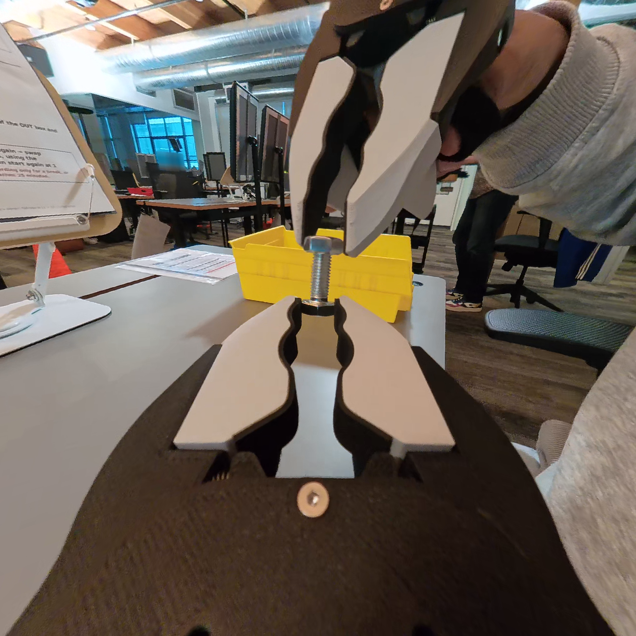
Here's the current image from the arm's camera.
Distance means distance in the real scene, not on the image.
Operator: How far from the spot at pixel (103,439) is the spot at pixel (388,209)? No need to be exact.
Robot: about 27cm
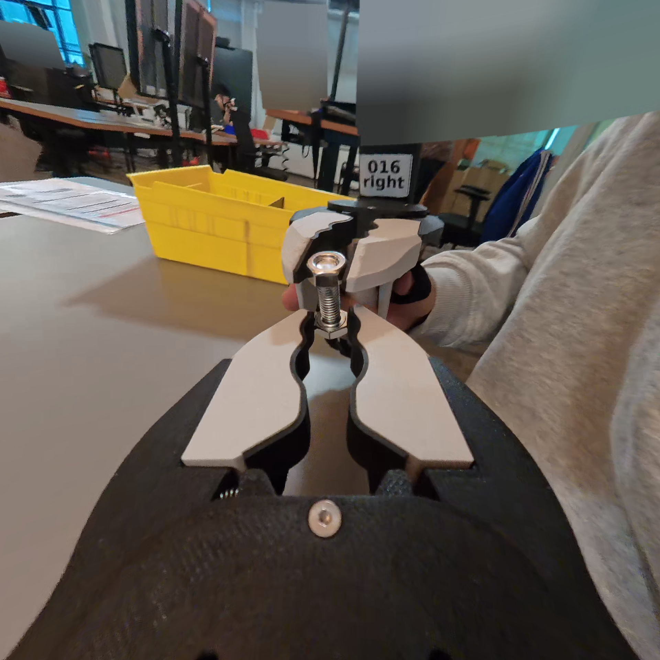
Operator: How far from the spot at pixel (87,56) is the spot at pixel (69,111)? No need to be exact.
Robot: about 494cm
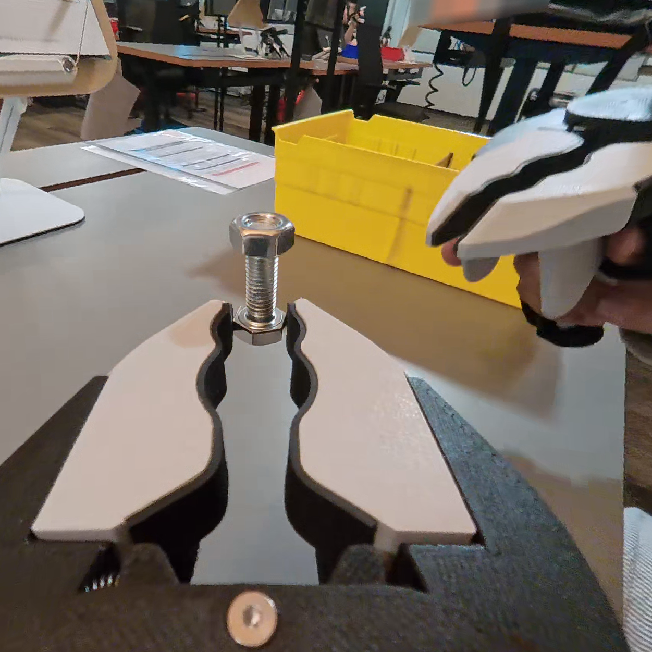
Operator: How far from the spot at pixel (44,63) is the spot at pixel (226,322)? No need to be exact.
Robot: about 34cm
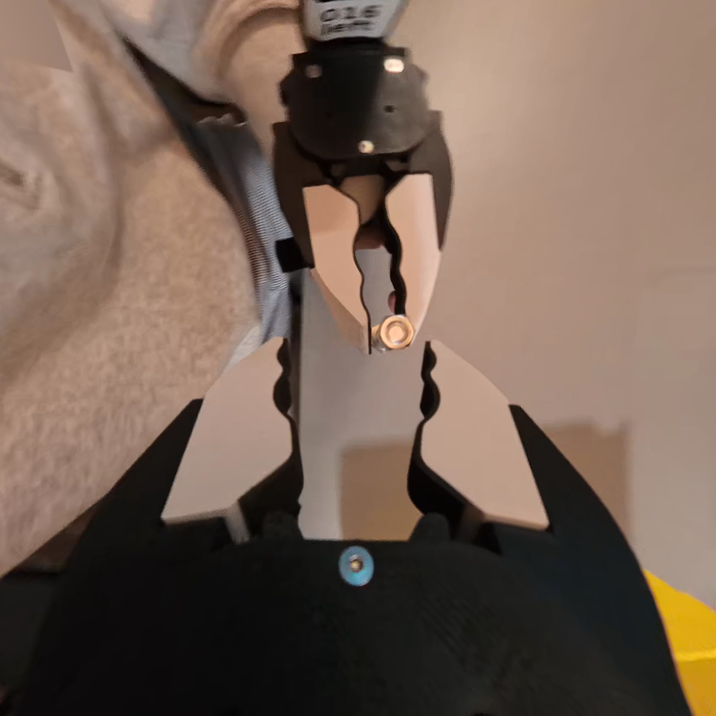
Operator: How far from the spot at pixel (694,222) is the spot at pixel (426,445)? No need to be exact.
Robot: about 41cm
